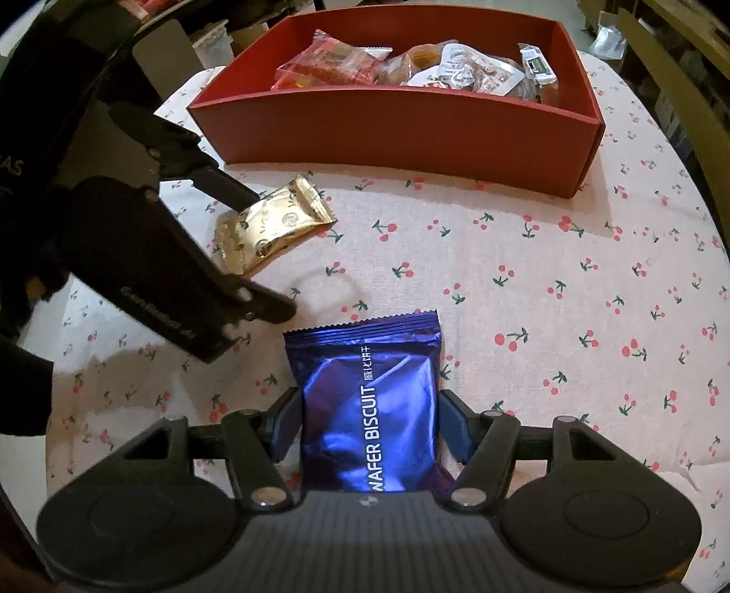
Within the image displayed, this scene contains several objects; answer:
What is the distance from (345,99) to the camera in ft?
0.563

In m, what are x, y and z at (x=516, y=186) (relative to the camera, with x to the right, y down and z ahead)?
(0.099, -0.088, 0.201)

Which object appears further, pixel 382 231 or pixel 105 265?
pixel 382 231

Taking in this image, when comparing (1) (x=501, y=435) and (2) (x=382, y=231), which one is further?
(2) (x=382, y=231)

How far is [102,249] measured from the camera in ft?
0.295

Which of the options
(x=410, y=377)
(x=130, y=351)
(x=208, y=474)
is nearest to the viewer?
(x=410, y=377)

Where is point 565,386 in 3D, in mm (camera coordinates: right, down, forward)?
(102, 35, 154)

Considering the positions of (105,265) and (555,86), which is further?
(555,86)

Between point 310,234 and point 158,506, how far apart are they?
0.620 ft

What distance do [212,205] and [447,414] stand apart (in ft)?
0.765

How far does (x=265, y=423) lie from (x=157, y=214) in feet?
0.293

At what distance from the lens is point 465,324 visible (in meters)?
0.175

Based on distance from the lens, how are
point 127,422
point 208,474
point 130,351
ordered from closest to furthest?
point 208,474, point 127,422, point 130,351

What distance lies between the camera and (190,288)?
4.87 inches

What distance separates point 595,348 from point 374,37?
34.4 cm

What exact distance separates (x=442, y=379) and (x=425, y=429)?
4.3 cm

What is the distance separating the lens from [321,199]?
0.716 ft

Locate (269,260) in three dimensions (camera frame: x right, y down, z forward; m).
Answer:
(-0.064, -0.037, 0.212)

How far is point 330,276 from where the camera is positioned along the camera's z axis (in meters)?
0.200

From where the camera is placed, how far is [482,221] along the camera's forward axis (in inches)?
7.72

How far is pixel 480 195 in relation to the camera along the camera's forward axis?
0.203 meters

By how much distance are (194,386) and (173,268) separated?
3.98 inches

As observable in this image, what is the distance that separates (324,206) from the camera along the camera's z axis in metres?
0.216
